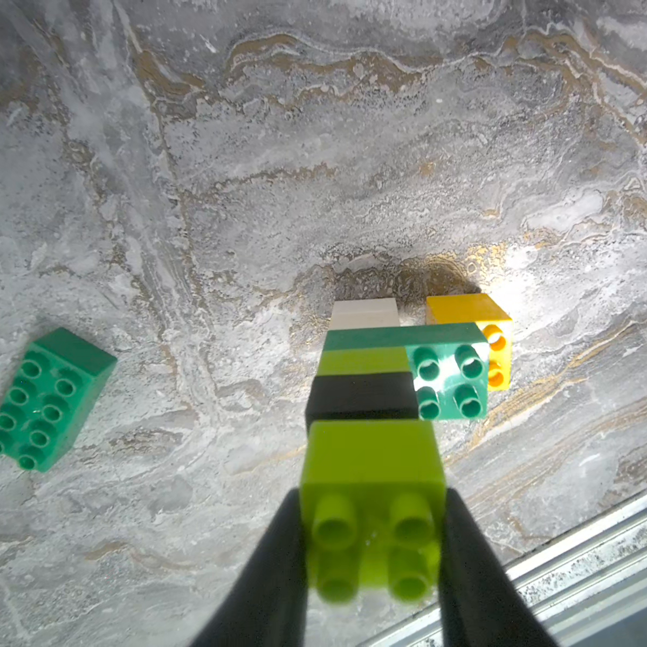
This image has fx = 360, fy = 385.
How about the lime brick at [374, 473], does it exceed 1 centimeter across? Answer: Yep
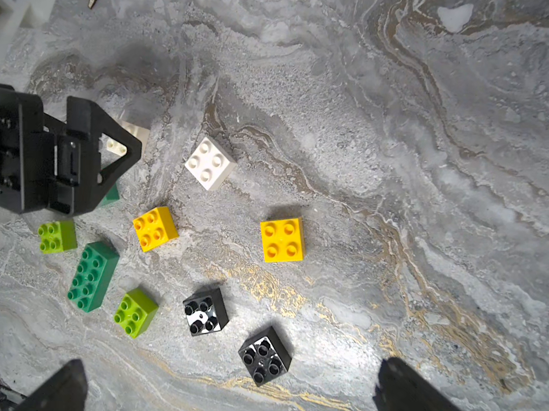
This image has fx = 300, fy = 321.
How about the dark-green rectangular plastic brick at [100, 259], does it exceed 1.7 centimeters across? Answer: Yep
